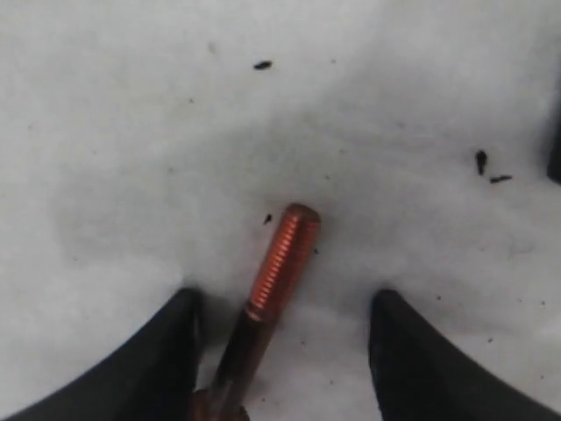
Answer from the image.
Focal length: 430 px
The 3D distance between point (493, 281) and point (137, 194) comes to 0.094m.
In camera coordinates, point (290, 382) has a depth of 0.126m.
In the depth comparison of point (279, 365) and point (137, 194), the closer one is point (137, 194).
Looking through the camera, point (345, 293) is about 0.114m away.
